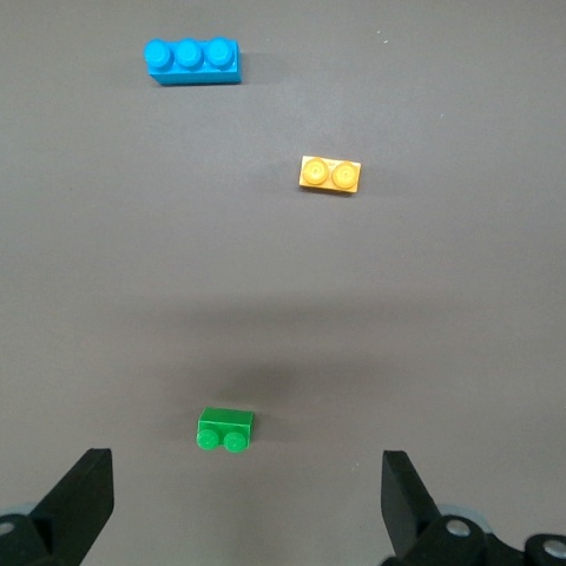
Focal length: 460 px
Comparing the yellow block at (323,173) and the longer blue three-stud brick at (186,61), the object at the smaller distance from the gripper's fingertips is the yellow block.
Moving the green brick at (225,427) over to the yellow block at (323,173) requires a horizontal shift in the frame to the right.
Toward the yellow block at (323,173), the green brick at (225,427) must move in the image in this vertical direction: up.
